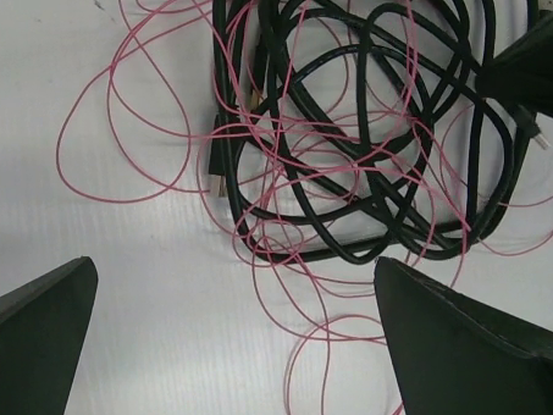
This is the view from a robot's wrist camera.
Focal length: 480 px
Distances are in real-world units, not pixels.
* **distance between the spot at x=158, y=76 and the spot at x=117, y=167:** 0.06 meters
* **the spot at x=233, y=320 → the spot at x=177, y=100 length:** 0.13 meters
* **the spot at x=65, y=380 distance to camera:** 0.12 meters
